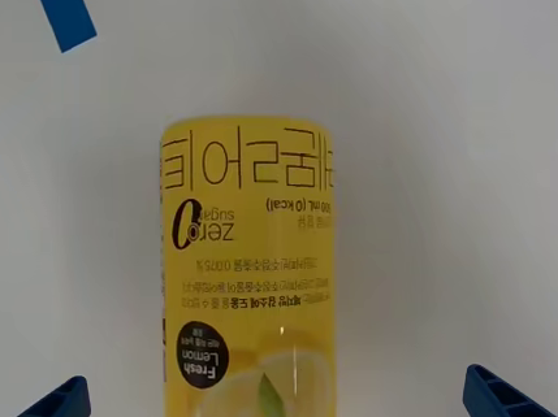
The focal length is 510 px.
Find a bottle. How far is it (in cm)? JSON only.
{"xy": [246, 368], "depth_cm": 16.1}
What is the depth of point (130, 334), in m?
0.230
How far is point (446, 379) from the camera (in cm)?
21.5
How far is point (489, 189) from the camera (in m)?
0.212
